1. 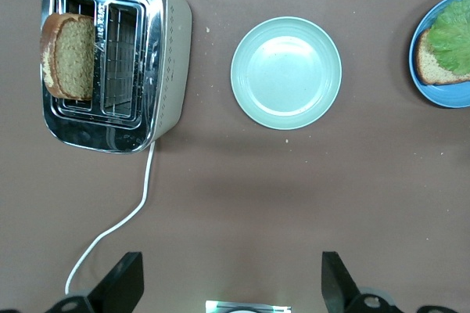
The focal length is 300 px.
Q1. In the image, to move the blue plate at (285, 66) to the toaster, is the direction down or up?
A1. up

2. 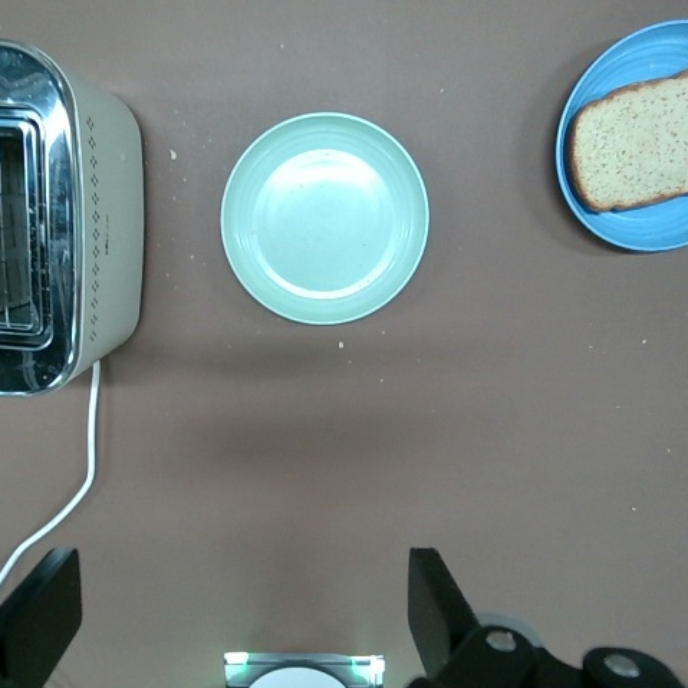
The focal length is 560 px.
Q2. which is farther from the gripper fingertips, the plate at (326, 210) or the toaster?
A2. the plate

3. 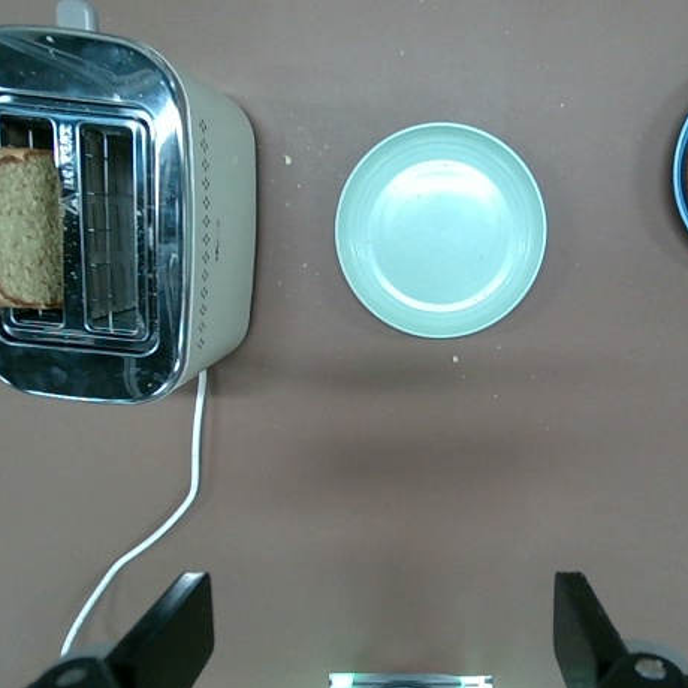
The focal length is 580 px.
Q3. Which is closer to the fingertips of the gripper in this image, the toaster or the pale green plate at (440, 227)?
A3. the toaster

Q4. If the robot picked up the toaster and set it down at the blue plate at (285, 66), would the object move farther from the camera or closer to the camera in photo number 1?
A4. farther

